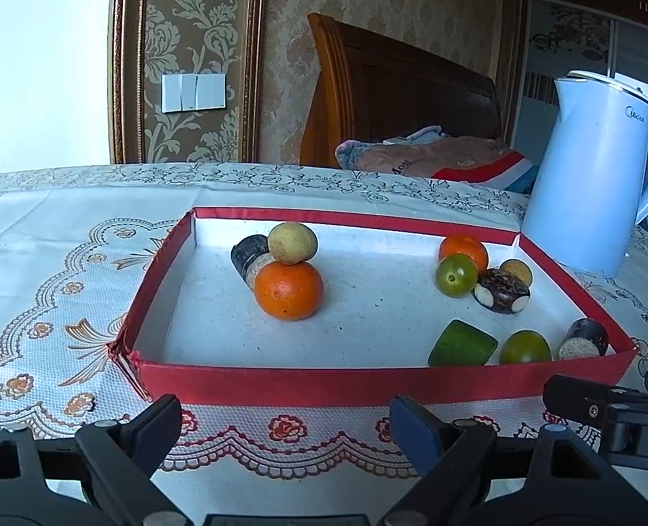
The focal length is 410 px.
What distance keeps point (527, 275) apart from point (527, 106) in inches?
143.29

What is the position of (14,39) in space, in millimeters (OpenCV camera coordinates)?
(-590, -470, 552)

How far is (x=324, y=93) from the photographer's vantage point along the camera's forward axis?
1188 mm

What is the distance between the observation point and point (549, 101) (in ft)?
10.110

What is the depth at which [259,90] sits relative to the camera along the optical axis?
1069mm

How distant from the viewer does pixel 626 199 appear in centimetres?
39.1

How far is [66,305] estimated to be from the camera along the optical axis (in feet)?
0.812

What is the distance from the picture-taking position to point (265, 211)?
1.134ft

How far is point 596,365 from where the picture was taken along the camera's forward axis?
216mm

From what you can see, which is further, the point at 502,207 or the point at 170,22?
the point at 170,22

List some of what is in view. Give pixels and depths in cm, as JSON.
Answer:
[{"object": "tan round fruit", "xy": [292, 243], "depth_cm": 24.7}, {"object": "red tray", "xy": [335, 385], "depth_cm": 18.7}, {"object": "orange", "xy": [288, 290], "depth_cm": 24.7}, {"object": "wooden headboard", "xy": [401, 91], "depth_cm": 147.1}]

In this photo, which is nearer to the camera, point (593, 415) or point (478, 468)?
point (478, 468)

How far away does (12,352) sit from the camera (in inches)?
7.69

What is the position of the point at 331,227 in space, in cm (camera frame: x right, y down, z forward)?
(0.6, -3.1, 35.7)

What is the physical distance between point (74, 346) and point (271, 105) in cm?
107.0

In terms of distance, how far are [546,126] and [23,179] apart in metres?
3.787

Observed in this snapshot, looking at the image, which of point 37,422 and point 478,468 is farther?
point 37,422

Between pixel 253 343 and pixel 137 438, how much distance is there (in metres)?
0.149
